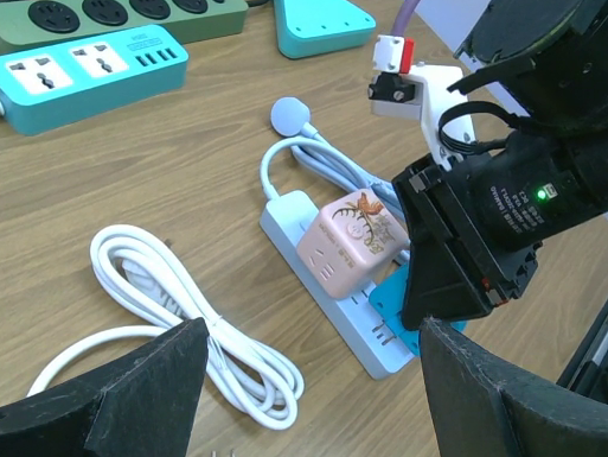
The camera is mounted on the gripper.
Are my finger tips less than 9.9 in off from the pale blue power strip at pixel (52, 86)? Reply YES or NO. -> NO
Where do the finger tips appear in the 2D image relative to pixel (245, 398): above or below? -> above
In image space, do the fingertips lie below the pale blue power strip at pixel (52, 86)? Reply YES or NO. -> YES
